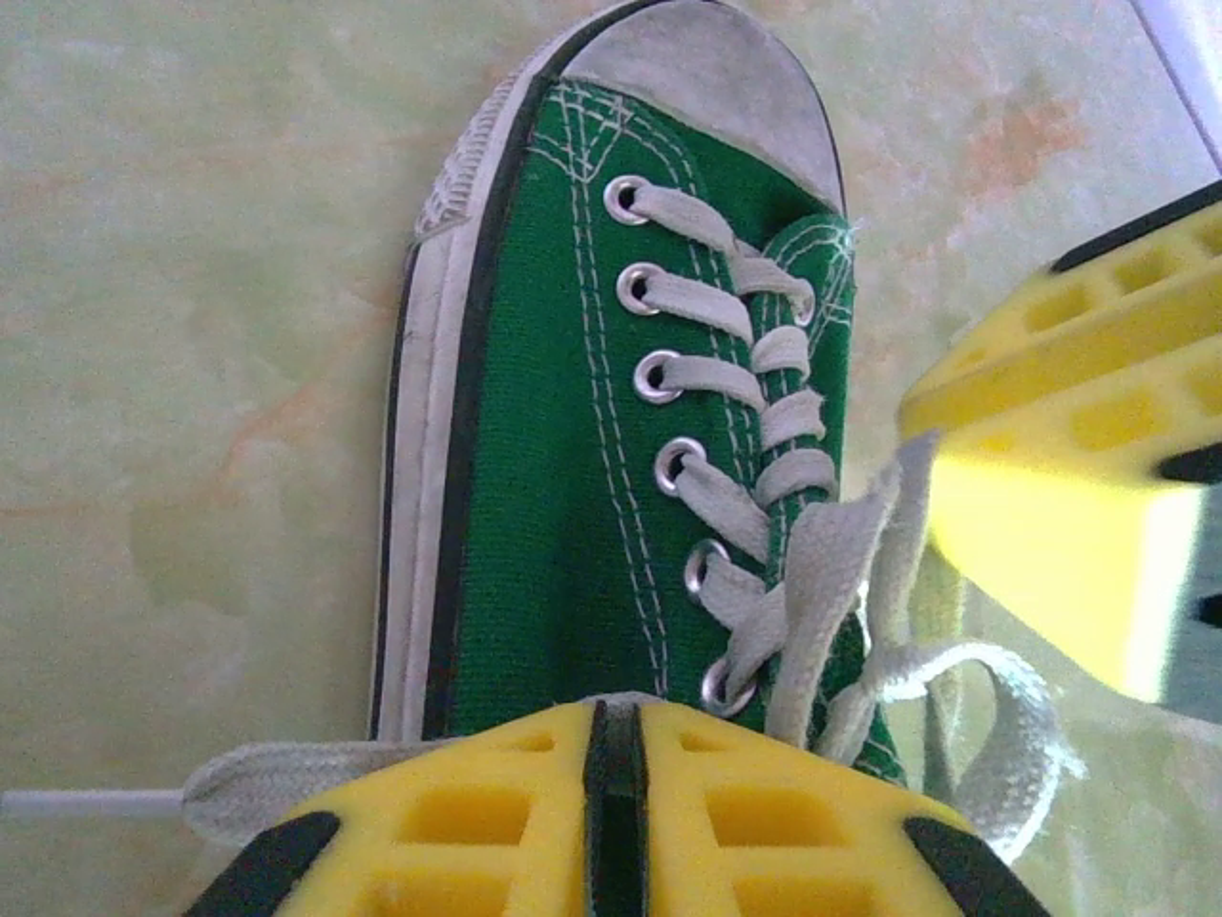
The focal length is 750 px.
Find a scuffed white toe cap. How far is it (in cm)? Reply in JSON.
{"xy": [694, 58], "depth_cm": 14.5}
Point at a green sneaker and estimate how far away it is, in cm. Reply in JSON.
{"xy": [613, 440], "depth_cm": 11.7}
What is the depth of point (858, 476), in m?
0.199
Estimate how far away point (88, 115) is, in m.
0.119
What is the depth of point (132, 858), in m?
0.096
